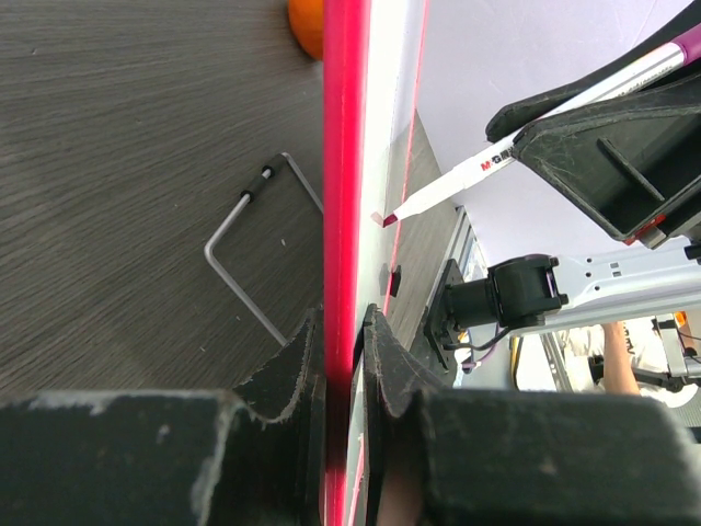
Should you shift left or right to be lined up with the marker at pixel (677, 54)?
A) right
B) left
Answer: A
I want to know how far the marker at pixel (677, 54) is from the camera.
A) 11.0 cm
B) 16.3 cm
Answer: B
